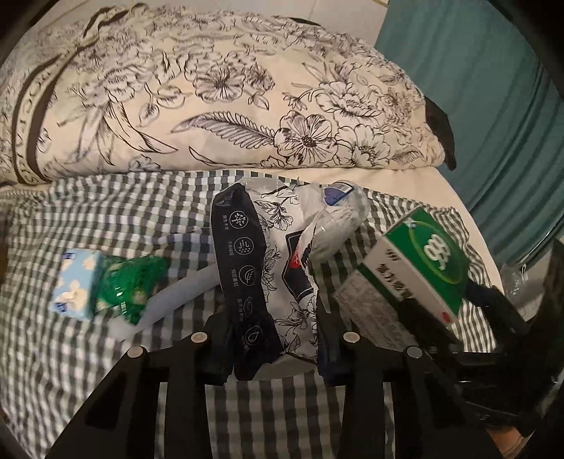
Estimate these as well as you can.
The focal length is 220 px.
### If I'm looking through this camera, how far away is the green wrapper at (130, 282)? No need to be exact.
0.15 m

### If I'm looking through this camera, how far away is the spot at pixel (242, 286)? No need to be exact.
0.10 m

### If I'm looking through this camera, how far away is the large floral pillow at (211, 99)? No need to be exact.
0.23 m

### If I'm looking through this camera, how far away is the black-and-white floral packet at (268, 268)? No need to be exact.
0.11 m

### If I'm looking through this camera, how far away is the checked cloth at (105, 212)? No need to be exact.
0.20 m

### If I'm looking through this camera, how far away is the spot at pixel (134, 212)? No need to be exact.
0.21 m

